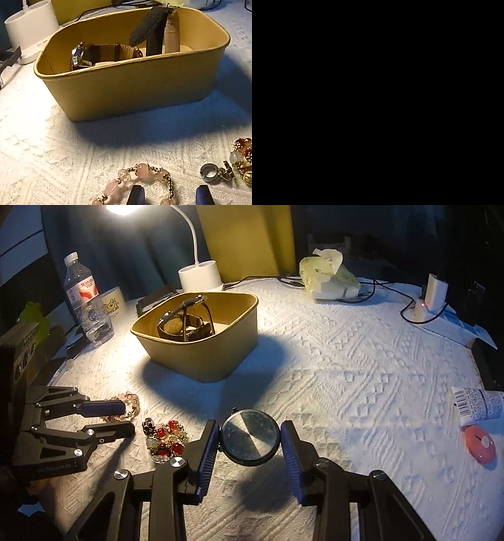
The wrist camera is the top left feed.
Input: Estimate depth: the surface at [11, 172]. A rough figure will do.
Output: 6 in.
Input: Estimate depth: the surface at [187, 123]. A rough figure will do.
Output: 6 in.
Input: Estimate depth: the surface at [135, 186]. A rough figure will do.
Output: 4 in.
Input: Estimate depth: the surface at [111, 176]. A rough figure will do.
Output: 5 in.
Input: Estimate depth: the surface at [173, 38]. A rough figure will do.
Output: 7 in.
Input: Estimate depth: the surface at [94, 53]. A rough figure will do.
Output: 8 in.
